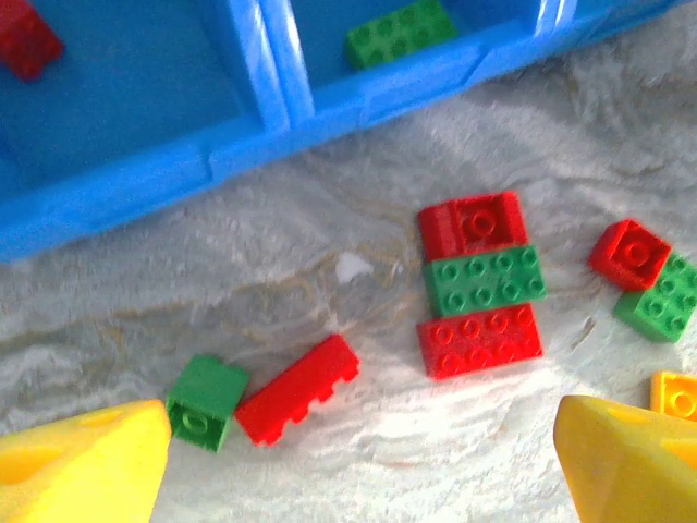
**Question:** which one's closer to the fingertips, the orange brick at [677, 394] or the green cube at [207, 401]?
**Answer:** green cube

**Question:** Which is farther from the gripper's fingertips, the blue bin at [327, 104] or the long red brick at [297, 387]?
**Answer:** blue bin

